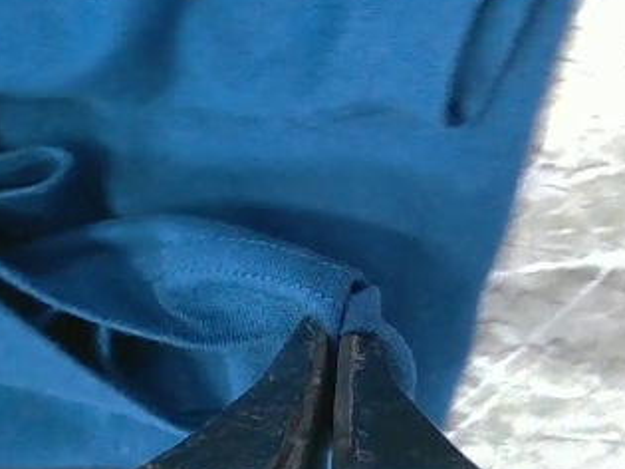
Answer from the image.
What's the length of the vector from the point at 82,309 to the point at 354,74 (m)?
0.069 m
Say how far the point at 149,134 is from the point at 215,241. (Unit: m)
0.031 m
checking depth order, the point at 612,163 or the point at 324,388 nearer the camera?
The point at 324,388
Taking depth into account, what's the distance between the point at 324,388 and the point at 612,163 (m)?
0.079 m
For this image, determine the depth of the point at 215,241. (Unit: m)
0.150 m
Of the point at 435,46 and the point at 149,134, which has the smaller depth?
The point at 435,46
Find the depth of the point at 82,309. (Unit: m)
0.154 m
